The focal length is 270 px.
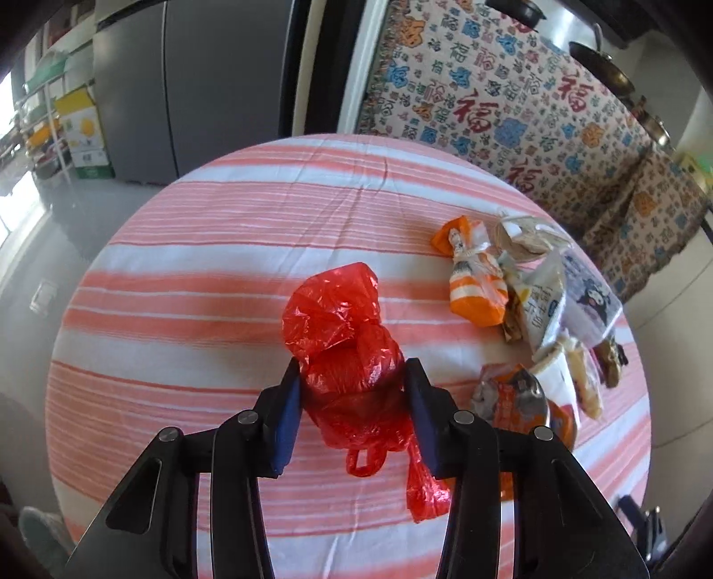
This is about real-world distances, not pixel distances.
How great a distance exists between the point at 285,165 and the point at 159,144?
856mm

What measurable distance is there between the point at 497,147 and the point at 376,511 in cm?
84.7

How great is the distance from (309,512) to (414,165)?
34.7 centimetres

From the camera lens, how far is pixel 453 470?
6.1cm

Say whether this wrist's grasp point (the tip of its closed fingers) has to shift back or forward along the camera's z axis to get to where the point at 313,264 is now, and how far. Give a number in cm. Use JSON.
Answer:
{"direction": "forward", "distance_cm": 5.7}

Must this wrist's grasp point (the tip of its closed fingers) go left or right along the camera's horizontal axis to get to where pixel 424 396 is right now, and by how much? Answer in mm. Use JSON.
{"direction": "right", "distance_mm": 25}

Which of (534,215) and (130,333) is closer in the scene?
(130,333)

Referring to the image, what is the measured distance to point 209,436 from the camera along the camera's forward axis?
7.0 centimetres

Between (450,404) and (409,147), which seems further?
(409,147)

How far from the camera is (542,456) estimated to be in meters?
0.053

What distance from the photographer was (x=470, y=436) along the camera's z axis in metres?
0.066

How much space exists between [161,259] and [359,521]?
0.685 feet

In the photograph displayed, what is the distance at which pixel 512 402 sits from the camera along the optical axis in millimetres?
121

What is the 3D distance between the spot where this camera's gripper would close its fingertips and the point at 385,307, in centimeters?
6.1

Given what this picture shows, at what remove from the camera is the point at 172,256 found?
166 millimetres

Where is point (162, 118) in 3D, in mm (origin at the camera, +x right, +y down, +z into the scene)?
(-627, -577, 596)

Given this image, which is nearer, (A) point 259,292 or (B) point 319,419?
(B) point 319,419

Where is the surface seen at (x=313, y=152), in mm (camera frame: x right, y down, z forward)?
(-45, -157, 274)

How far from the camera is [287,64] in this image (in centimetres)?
48.8

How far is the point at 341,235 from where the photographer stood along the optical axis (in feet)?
0.688

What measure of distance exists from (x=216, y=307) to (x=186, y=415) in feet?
0.225

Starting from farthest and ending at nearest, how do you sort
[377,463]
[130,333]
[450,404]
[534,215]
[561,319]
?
1. [534,215]
2. [561,319]
3. [130,333]
4. [377,463]
5. [450,404]

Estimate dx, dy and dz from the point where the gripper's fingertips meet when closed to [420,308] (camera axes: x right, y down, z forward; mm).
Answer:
(47, -24, 57)

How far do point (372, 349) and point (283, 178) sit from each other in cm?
19.8

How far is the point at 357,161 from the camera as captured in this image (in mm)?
281

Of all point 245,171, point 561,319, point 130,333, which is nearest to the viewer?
point 130,333

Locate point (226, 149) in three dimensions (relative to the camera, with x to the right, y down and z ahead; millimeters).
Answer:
(-400, -452, 711)
